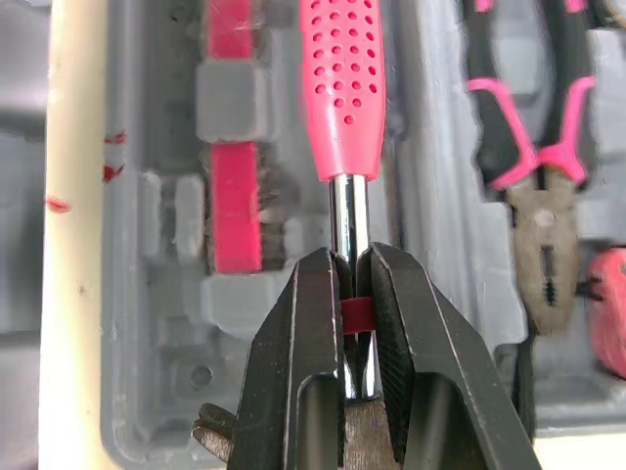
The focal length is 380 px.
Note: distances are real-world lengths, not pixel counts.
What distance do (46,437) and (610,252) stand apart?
227 millimetres

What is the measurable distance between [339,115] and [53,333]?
0.135 metres

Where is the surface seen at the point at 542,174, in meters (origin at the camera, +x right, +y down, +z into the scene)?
(0.087, -0.022, 0.144)

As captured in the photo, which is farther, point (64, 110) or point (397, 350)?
point (64, 110)

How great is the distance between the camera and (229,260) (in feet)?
0.438

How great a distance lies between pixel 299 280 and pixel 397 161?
0.266 feet

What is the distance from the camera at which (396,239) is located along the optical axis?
0.464ft

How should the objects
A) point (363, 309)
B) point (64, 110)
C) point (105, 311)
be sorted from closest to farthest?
point (363, 309) < point (105, 311) < point (64, 110)

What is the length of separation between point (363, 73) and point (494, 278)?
88 millimetres

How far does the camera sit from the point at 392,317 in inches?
2.68

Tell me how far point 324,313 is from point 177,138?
0.104 metres

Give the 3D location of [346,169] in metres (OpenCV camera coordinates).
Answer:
(0.009, -0.016, 0.099)

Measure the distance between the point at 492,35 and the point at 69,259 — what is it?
0.186m

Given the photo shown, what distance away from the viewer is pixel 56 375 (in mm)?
146

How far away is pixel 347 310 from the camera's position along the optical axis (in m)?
0.085

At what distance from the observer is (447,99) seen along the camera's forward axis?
0.473 feet

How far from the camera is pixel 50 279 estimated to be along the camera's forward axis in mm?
149

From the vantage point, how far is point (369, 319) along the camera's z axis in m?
0.084

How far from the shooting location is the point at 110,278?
13.1 cm

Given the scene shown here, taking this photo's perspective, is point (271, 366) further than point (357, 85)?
No

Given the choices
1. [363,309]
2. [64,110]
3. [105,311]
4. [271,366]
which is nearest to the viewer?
[271,366]

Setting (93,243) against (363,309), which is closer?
(363,309)

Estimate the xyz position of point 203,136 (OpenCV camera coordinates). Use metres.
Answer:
(-0.038, -0.034, 0.135)
